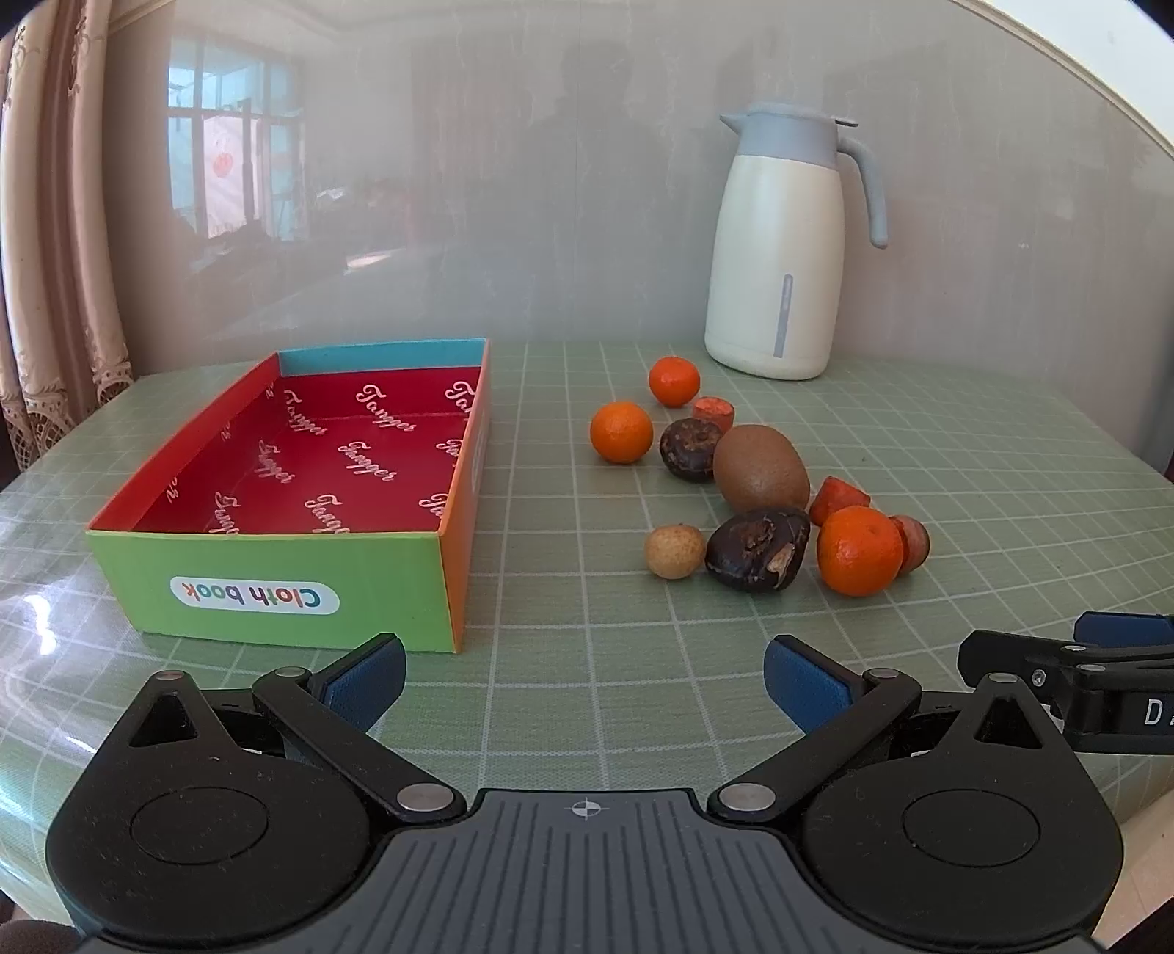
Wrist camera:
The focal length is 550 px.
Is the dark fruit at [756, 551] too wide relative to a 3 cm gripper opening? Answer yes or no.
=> yes
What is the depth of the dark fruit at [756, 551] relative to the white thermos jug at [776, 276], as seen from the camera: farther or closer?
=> closer
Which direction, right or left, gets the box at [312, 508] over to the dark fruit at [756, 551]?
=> right
